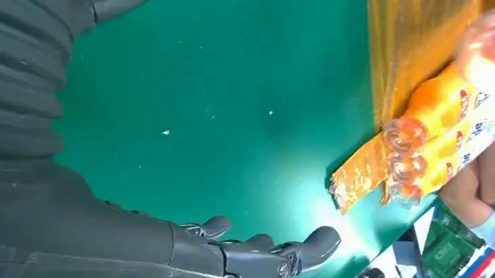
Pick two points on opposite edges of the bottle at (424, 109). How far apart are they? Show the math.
Real size ≈ 7.1 cm
Edges: (412, 94), (444, 132)
Apparent size = √((444 - 412)² + (132 - 94)²) = 50 px
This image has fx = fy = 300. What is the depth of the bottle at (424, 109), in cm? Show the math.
Distance from the camera = focal length × real size / apparent size = 300 × 7.1 / 50 = 42.6 cm
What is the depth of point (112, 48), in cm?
19.9
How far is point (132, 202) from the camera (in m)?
0.273
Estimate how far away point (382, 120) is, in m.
0.437
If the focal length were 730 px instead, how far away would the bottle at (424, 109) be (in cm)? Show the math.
Distance from the camera = focal length × real size / apparent size = 730 × 7.1 / 50 = 103.7 cm
